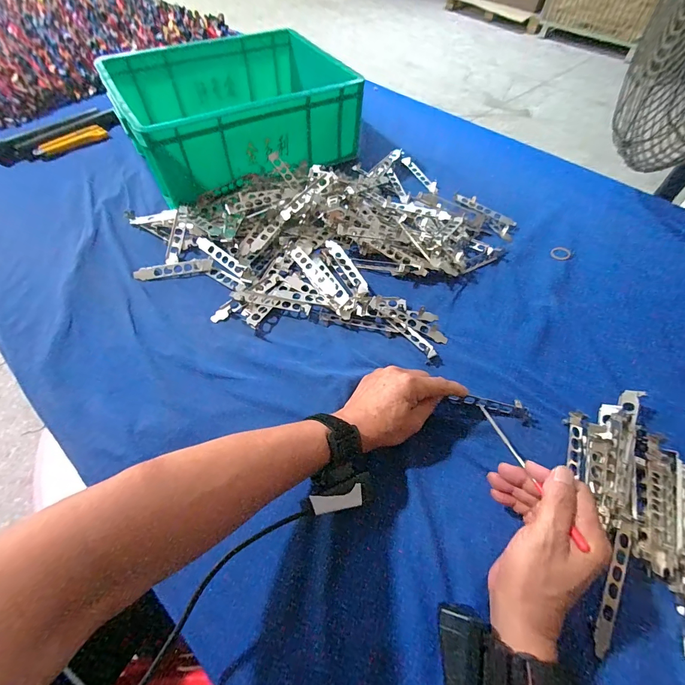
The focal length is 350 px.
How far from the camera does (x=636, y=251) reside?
60.8 cm

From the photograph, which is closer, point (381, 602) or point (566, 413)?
point (381, 602)

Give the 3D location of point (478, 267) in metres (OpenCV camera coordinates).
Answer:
(0.223, -0.122, 0.565)

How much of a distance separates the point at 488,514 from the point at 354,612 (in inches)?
6.35

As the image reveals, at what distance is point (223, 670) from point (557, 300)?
1.955 ft

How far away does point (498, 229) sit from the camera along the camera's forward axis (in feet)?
2.039

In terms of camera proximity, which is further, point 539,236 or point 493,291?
point 539,236

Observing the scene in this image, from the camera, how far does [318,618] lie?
0.323m

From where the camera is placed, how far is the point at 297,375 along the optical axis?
44.3 centimetres

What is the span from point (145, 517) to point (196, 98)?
873mm

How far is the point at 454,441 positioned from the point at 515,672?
7.67 inches

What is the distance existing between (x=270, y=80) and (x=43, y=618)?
975mm

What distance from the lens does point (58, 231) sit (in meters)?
0.607

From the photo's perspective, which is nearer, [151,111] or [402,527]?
[402,527]

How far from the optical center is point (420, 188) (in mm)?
685

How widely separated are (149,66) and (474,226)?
0.707 m

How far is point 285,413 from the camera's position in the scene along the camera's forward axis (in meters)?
0.421

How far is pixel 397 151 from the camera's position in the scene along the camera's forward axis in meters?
0.745

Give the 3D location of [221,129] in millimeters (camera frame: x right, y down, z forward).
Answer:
(-197, -348, 565)

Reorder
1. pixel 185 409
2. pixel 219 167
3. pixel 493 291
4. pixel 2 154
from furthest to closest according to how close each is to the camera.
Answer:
pixel 2 154 → pixel 219 167 → pixel 493 291 → pixel 185 409

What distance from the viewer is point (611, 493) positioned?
359mm

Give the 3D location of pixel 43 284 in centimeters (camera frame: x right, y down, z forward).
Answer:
(-45.7, -8.8, 52.8)

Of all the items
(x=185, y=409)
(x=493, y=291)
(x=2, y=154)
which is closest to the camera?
(x=185, y=409)
